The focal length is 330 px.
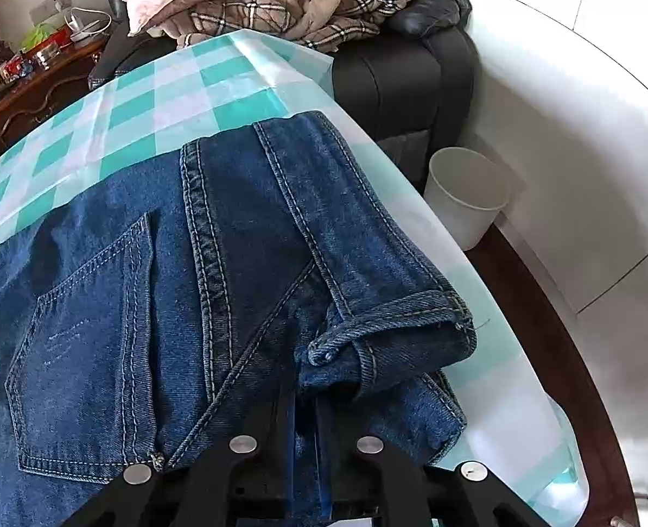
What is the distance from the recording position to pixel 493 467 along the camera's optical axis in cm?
11.9

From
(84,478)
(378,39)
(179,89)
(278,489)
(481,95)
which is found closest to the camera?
(278,489)

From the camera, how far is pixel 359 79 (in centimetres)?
62.4

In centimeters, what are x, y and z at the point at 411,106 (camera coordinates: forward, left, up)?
(71.7, -20.9, 37.4)

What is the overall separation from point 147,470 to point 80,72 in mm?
1134

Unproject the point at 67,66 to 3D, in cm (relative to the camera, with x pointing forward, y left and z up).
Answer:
(64.9, 73.8, 62.7)

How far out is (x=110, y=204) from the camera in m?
0.196

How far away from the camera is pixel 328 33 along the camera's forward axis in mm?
574

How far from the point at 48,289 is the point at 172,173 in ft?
0.381

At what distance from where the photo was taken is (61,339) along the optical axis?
0.482 feet

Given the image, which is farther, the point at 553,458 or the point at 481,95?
the point at 481,95

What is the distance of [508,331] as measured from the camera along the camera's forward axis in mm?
154

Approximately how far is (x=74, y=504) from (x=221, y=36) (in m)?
0.540

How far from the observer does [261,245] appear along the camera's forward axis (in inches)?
6.24

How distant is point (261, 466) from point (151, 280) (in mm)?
122

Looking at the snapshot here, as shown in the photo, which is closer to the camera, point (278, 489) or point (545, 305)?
point (278, 489)

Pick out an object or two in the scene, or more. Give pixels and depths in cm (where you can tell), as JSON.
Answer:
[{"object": "black chair", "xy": [405, 84], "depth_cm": 66.0}, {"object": "jeans", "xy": [106, 289], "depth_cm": 16.1}, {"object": "rumpled waistband", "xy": [405, 321], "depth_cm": 11.1}, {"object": "white bin", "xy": [465, 198]}, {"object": "plaid blanket", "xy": [296, 6]}]

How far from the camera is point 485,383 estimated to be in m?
0.141
